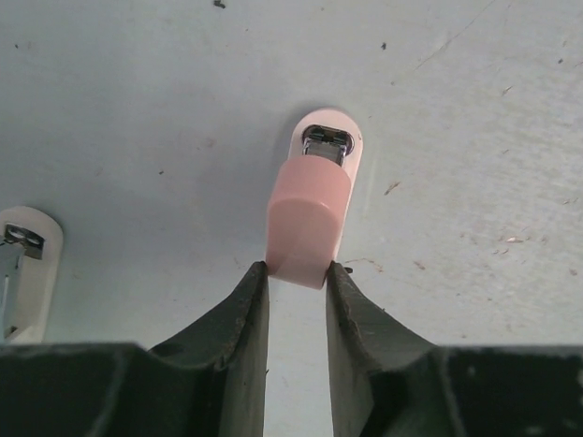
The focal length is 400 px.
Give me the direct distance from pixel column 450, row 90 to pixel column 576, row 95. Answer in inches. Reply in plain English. The estimated distance from pixel column 576, row 95 to pixel column 450, row 90 is 1.7 inches.
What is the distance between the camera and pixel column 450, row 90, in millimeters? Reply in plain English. The distance from the camera to pixel column 450, row 90 is 146 millimeters.
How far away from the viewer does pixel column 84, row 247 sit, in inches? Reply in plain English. In camera coordinates, pixel column 84, row 247 has a depth of 7.7 inches.
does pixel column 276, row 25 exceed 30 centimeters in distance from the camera No.
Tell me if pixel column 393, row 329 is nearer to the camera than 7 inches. Yes.
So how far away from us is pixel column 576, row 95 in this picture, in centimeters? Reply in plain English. The range from the camera to pixel column 576, row 95 is 14.0 centimeters.
